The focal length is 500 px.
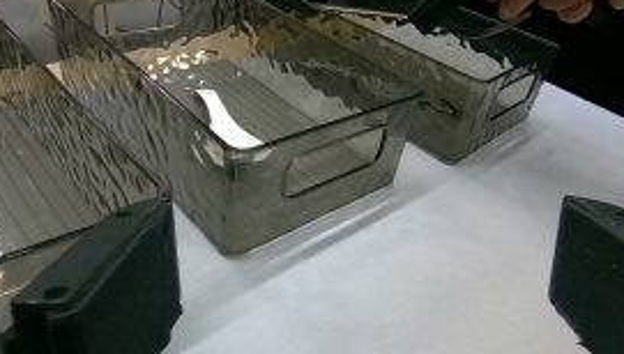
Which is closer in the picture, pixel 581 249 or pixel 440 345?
pixel 581 249

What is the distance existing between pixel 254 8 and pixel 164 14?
8.7 cm

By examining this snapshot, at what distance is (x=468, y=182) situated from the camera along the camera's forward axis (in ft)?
1.286

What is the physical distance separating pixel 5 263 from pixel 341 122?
0.175 m

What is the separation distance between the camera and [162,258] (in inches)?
3.50

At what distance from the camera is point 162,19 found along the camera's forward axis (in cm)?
46.5

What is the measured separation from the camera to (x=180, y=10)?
47.2 cm

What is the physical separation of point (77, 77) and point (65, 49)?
0.023 meters

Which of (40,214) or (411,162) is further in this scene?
(411,162)

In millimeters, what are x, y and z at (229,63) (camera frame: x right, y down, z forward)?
(-81, -112, 498)

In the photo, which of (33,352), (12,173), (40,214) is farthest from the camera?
(12,173)

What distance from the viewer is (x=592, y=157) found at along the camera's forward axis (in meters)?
0.457

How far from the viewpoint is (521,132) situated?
47.4 centimetres

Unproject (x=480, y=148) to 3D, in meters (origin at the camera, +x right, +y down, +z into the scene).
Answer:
(0.149, -0.025, 0.438)

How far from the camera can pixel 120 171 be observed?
0.244m

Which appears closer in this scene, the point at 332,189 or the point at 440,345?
the point at 440,345

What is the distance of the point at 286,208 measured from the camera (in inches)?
11.66

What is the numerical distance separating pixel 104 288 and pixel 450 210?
12.52 inches

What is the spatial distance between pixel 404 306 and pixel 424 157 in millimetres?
166

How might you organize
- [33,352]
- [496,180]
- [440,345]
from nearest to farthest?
[33,352] → [440,345] → [496,180]

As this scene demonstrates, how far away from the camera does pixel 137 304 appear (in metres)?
0.079

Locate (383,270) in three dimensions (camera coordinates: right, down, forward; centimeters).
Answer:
(4.4, 5.7, 30.2)
